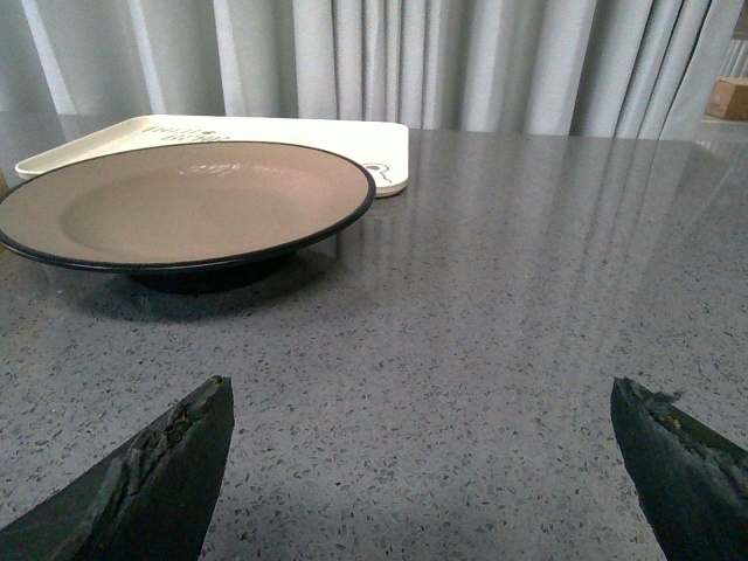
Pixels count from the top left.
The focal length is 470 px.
Q: How far are you from the plate seen at x=206, y=205? Measure from the fingertips.
A: 0.277 meters.
